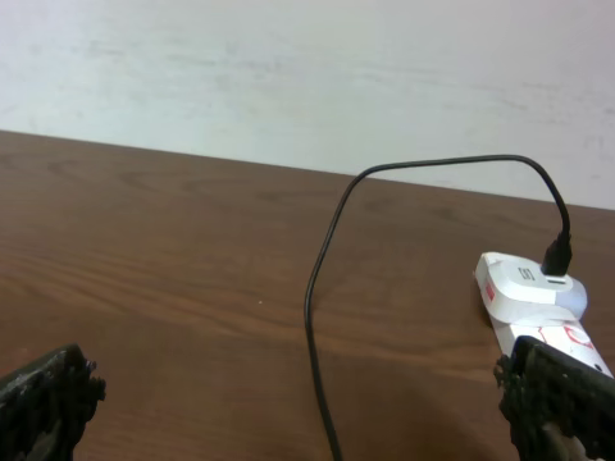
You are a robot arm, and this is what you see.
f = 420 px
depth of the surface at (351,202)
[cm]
53.2
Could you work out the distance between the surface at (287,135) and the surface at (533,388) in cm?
55.1
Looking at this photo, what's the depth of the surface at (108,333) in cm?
32.0
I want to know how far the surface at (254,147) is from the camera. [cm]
62.1
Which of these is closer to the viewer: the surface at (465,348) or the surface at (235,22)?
surface at (465,348)
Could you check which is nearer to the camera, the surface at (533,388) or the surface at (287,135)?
surface at (533,388)
